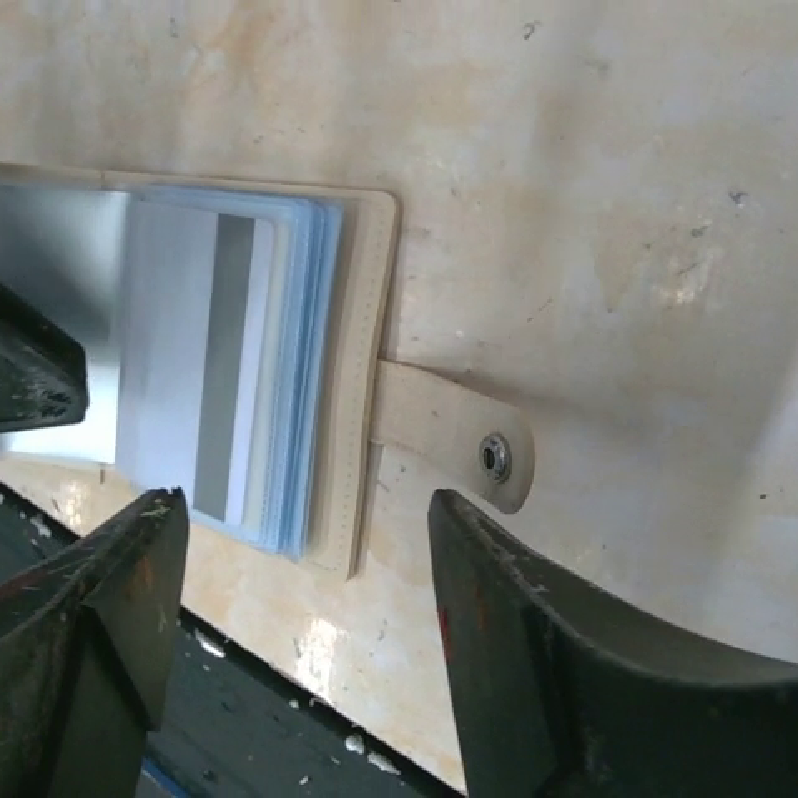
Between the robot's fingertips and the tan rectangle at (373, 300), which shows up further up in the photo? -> the tan rectangle at (373, 300)
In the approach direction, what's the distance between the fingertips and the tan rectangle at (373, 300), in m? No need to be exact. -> 0.06
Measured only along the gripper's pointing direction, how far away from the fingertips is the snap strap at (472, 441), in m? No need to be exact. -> 0.02
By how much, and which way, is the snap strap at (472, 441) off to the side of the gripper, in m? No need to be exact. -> 0.04 to the right
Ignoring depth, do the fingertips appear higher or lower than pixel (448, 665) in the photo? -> higher
